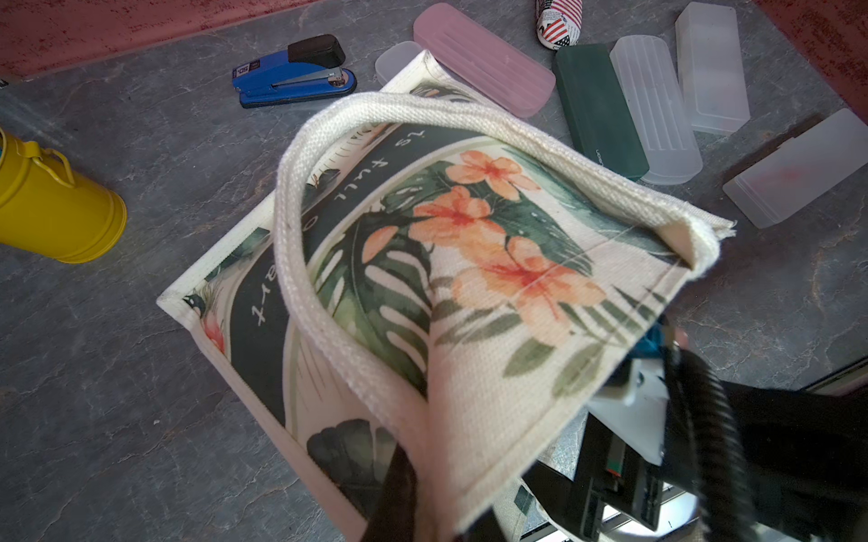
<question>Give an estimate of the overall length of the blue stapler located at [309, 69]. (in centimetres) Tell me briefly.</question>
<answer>I'd say 14.5cm.</answer>
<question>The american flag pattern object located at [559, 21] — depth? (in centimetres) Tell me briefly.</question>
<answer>Its depth is about 42.4cm.</answer>
